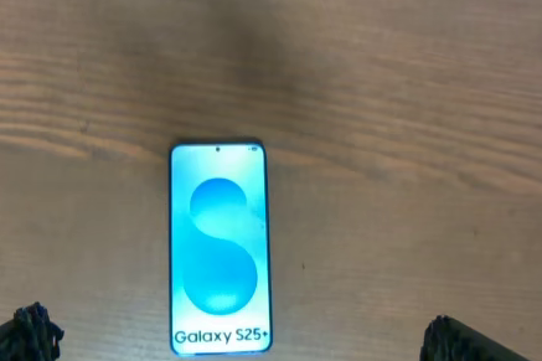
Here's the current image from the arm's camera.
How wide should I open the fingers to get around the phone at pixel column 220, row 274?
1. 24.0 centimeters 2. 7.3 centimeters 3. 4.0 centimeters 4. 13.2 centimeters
2
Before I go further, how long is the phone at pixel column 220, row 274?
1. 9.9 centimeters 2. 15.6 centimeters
2
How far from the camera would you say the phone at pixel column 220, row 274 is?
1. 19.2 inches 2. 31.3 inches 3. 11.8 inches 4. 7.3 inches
3
